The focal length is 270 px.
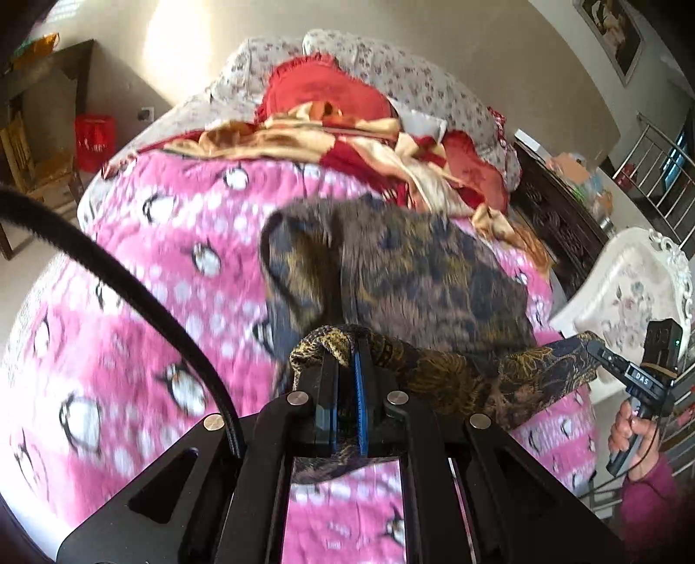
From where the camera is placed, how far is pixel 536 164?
107.7cm

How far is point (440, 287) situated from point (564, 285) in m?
1.122

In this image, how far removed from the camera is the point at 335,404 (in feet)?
0.262

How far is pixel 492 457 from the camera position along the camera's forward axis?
0.053 meters

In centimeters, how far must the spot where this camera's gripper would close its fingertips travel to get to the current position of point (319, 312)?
14.1

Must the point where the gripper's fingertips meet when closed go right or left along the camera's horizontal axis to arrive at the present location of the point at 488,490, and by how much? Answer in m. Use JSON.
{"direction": "right", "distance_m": 0.035}

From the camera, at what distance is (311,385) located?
0.092 metres

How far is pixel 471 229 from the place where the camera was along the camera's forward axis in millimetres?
522

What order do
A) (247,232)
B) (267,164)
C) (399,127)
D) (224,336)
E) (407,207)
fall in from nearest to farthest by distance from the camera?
(224,336) → (247,232) → (267,164) → (407,207) → (399,127)

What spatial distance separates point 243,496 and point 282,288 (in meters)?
0.236

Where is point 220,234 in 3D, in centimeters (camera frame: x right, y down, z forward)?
(-14.9, -6.1, 29.3)

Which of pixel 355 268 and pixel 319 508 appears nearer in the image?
pixel 319 508

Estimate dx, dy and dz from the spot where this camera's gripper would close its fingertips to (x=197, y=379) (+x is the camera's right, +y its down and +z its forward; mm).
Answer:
(-132, 50, 73)

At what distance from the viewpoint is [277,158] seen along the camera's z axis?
36.6 centimetres

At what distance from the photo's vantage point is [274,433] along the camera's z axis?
2.49 inches

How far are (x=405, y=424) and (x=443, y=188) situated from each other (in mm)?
501

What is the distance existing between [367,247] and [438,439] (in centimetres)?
30.6

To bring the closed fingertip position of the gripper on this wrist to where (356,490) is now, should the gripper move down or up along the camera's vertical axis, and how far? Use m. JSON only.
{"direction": "down", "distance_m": 0.161}

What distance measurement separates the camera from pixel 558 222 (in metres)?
1.006

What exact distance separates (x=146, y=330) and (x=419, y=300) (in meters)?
0.326

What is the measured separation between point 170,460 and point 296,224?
29.5 centimetres

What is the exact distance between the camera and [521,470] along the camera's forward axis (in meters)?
0.047

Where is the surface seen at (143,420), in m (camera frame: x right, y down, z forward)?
(-0.167, 0.113, 0.154)

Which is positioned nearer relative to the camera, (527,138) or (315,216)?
(315,216)

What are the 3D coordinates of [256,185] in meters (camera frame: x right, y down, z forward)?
(-0.118, -0.134, 0.331)

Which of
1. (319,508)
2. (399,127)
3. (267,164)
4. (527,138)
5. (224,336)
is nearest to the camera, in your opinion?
(319,508)

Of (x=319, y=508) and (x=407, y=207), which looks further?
(x=407, y=207)
